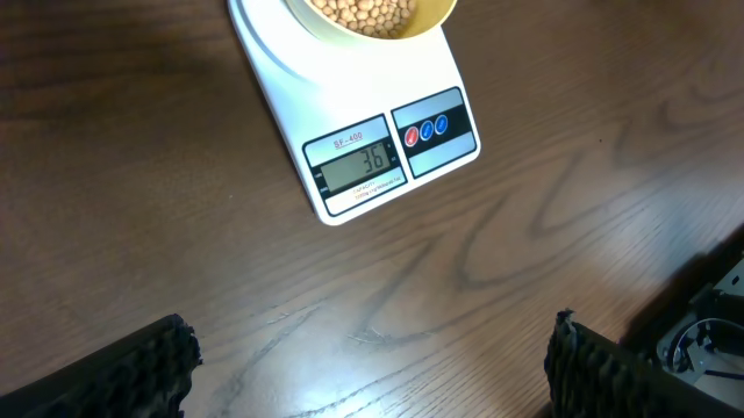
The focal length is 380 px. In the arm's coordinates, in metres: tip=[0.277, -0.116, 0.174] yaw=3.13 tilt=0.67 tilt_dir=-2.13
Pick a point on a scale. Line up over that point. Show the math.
Scale: at (370, 106)
Going straight down, the gripper lands at: (275, 281)
Offset right in the image ~ 0.060 m
Offset up in the image ~ 0.127 m
Image right, in the arm's axes = (cos(yaw), sin(yaw)) = (cos(3.13), sin(3.13)) = (-1.000, 0.012)
Image up, in the arm's axes = (-sin(yaw), cos(yaw)) = (-0.012, -1.000)
Move = offset right * image right + offset up * image up = 0.060 * (-1.000, 0.012) + 0.127 * (-0.012, -1.000) = (-0.062, -0.126) m
New position = tip + move = (0.277, -0.116) + (-0.062, -0.126) = (0.215, -0.242) m
Distance to move = sqrt((-0.062)**2 + (-0.126)**2) = 0.140 m
Lined up before moving (within 0.02 m)? 0.140 >= 0.02, so no
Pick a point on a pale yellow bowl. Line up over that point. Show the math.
Pale yellow bowl: at (319, 22)
Going straight down, the gripper lands at: (275, 281)
Offset right in the image ~ 0.008 m
Offset up in the image ~ 0.150 m
Image right, in the arm's axes = (cos(yaw), sin(yaw)) = (cos(3.13), sin(3.13)) = (-1.000, 0.012)
Image up, in the arm's axes = (-sin(yaw), cos(yaw)) = (-0.012, -1.000)
Move = offset right * image right + offset up * image up = 0.008 * (-1.000, 0.012) + 0.150 * (-0.012, -1.000) = (-0.010, -0.150) m
New position = tip + move = (0.277, -0.116) + (-0.010, -0.150) = (0.267, -0.266) m
Distance to move = sqrt((-0.010)**2 + (-0.150)**2) = 0.150 m
Lined up before moving (within 0.02 m)? 0.150 >= 0.02, so no
